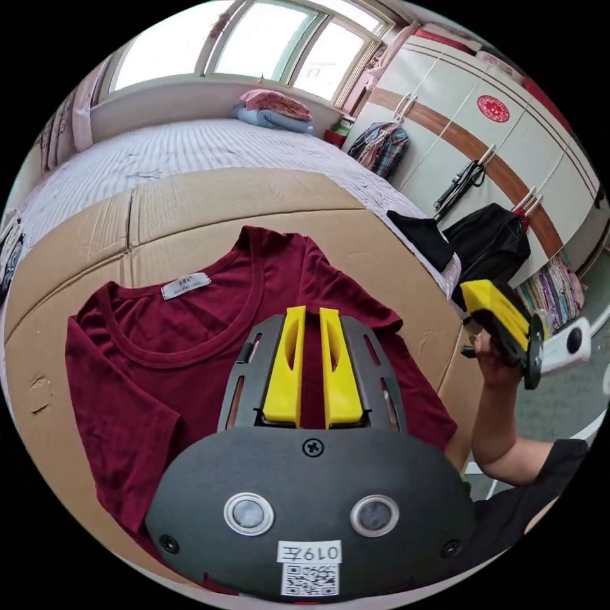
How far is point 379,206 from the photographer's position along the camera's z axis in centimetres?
122.6

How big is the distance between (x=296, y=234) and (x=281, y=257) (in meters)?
0.116

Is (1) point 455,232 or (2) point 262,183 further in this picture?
(1) point 455,232

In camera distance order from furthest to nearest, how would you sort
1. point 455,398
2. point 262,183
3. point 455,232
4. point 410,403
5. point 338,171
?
point 455,232 > point 338,171 > point 262,183 > point 455,398 > point 410,403

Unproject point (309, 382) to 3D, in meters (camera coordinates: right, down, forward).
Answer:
(0.001, 0.159, 0.381)

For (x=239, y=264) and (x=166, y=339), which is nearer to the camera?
(x=166, y=339)

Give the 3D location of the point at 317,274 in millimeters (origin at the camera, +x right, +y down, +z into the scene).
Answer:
(25, -105, 514)

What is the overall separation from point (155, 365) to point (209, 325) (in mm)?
144

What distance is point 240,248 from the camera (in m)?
0.480

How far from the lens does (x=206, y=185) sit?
0.592 metres

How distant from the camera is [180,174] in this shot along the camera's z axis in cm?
57.7

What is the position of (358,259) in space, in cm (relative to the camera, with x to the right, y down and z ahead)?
(20.0, -20.4, 69.0)

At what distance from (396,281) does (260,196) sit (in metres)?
0.701

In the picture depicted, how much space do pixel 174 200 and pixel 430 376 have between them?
1.166 meters

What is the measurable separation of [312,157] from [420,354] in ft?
6.438

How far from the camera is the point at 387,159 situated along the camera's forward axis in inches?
91.43

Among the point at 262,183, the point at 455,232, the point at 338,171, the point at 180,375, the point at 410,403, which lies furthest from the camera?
the point at 455,232

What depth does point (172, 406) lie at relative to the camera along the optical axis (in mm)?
251

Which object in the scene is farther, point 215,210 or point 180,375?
point 215,210

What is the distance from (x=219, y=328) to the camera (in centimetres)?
36.1

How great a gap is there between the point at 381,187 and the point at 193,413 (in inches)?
89.39

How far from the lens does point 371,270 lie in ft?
2.252

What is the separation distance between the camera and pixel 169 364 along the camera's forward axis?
0.281 metres
